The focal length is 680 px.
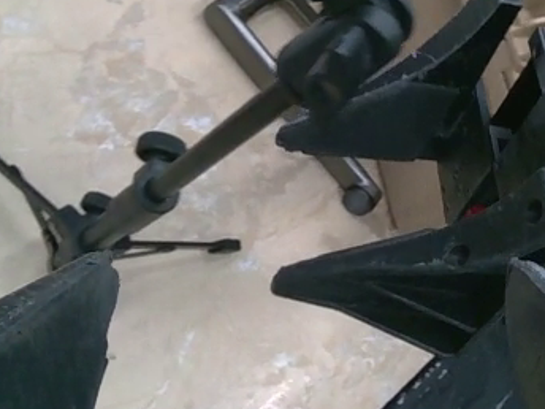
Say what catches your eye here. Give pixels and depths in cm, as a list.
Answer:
- dark metal handle [243, 27]: 49.2 cm

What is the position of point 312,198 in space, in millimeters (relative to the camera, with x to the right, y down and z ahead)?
(32, -5, 515)

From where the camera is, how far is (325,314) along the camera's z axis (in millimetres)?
493

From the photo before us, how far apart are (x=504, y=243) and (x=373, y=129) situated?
3.68 inches

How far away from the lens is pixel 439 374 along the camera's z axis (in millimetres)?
524

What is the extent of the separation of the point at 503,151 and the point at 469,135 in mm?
24

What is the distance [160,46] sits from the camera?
48.4cm

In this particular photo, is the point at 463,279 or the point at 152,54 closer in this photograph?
the point at 463,279

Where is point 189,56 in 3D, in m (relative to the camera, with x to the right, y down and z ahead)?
(-0.059, -0.107, 0.495)

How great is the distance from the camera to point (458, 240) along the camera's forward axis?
0.229 m

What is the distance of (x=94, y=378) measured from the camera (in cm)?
14.0

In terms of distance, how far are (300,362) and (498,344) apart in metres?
0.191

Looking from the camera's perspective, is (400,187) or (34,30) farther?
(400,187)

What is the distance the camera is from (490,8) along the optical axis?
25.5cm

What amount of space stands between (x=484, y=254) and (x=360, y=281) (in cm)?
5.1

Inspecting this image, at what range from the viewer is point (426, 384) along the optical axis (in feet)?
1.694

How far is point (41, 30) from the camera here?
1.456 feet

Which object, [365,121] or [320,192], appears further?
[320,192]
